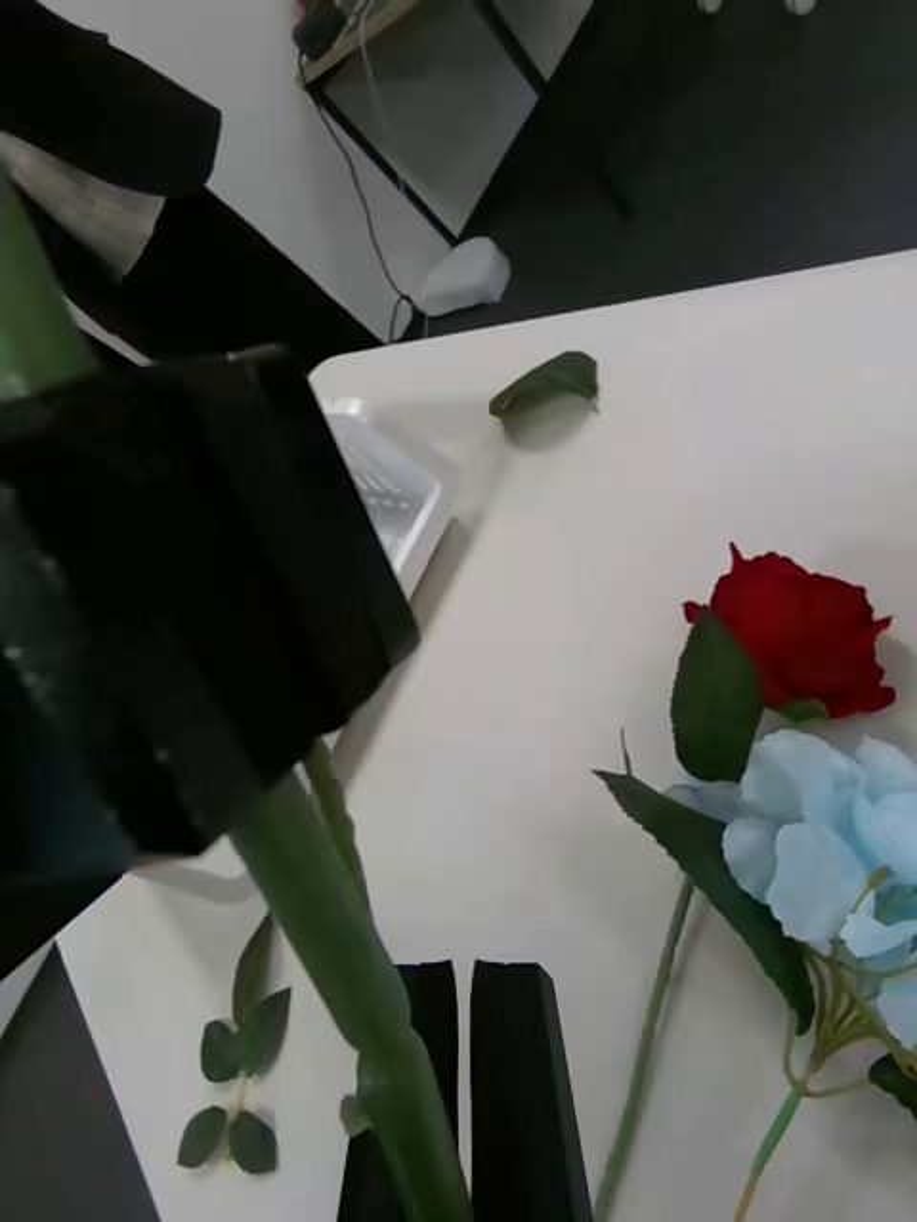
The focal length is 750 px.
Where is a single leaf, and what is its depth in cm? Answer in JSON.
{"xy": [545, 384], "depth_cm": 56.1}
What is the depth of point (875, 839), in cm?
23.7
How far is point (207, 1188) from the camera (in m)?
0.474
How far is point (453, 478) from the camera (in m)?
0.570
